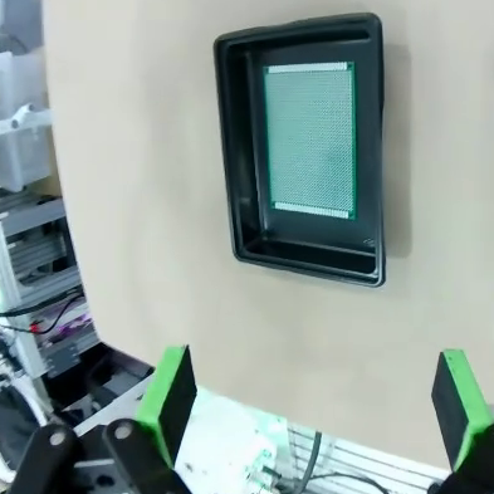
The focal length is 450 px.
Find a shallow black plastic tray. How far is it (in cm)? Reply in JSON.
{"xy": [317, 245], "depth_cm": 37.3}
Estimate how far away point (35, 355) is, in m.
1.413
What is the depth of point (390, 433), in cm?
39.8
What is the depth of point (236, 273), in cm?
43.6
